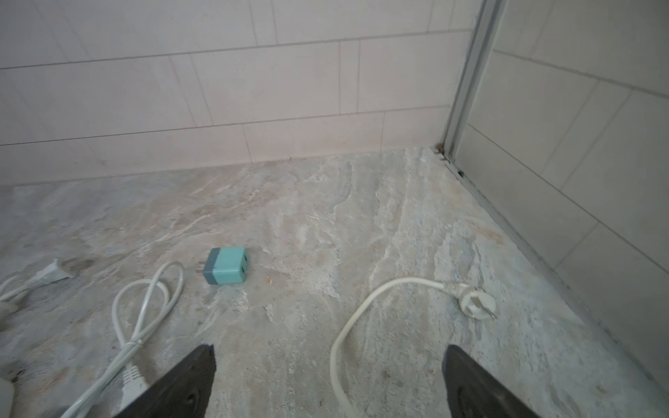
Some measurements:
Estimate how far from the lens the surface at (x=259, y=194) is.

0.44 meters

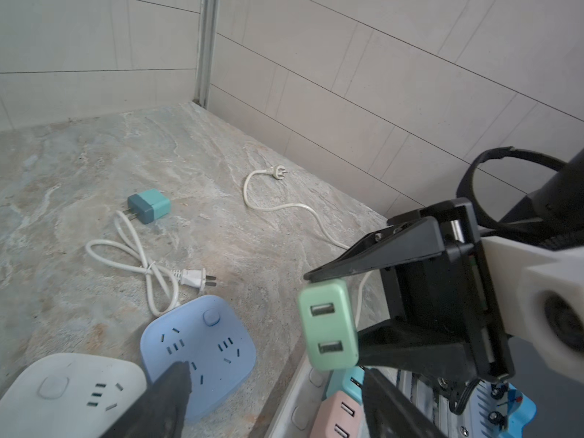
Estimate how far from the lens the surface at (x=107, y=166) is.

0.41 meters

